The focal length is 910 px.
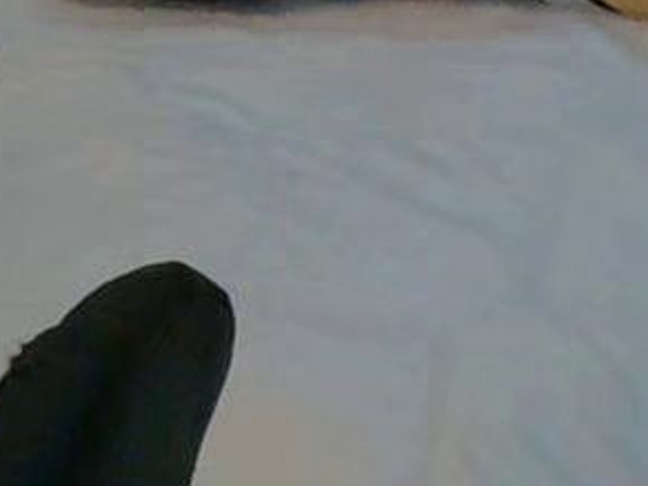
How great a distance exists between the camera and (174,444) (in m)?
0.089

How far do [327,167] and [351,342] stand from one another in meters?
0.098

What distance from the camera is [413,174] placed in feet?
1.235

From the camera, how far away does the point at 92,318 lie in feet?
0.290

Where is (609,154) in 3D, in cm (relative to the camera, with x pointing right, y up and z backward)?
(11.6, 3.6, -35.8)

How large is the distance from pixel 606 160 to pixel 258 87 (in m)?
0.175

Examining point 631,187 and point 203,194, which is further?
point 203,194

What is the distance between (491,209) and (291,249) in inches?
3.14

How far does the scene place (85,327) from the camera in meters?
0.086

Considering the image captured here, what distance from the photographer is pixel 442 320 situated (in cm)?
32.0

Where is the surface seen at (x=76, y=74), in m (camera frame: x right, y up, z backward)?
(-0.126, 0.087, -0.491)

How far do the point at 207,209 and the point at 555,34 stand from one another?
180 mm

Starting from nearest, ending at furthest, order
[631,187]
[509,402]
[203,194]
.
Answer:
[509,402], [631,187], [203,194]

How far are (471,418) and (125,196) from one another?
19.4cm

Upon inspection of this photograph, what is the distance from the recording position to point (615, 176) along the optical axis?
34.8cm

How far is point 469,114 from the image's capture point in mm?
395

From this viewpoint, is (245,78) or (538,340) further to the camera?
(245,78)

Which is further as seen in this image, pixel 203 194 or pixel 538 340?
pixel 203 194

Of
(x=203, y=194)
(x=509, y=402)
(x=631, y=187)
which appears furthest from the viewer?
(x=203, y=194)

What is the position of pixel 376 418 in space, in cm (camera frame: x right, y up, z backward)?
(1.8, -5.8, -29.8)

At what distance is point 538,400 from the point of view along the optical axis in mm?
289

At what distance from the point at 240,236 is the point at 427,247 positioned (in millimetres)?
77

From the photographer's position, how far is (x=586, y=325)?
0.304 meters
